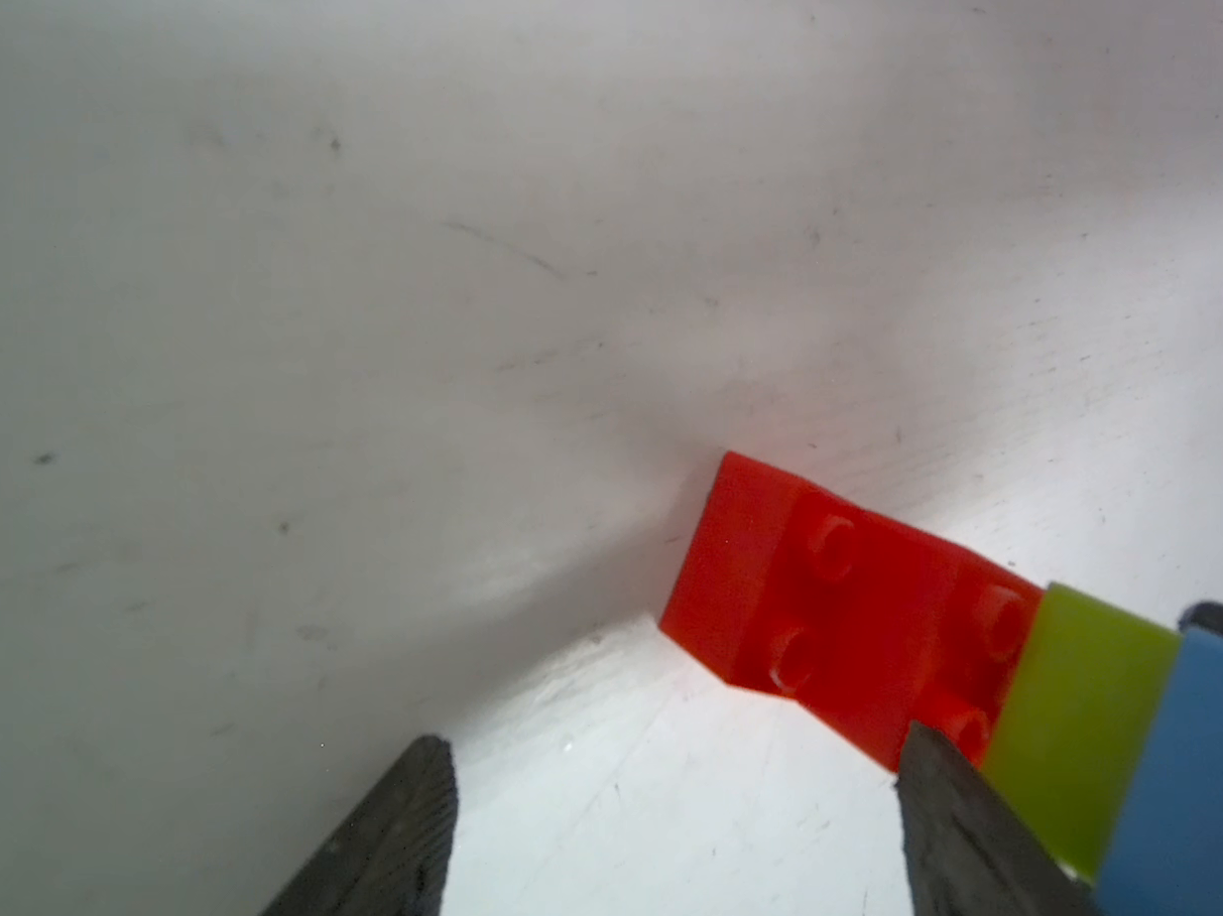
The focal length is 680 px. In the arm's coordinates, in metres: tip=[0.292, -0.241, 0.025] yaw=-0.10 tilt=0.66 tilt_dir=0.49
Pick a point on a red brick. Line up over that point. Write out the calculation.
Red brick: pixel (834, 604)
Where the gripper would land: (620, 702)
Error right in the image: about 0.025 m
Error up in the image: about 0.018 m
Image right, in the arm's axes = (cos(yaw), sin(yaw)) = (cos(-0.10), sin(-0.10)) = (0.995, -0.100)
Image up, in the arm's axes = (-sin(yaw), cos(yaw)) = (0.100, 0.995)
Move = error right * image right + error up * image up = 0.025 * (0.995, -0.100) + 0.018 * (0.100, 0.995) = (0.027, 0.015) m
New position = tip + move = (0.292, -0.241) + (0.027, 0.015) = (0.319, -0.226) m
Distance to move = sqrt(0.027^2 + 0.015^2) = 0.031 m
Lined up before moving (within 0.02 m)? 0.031 >= 0.02, so no
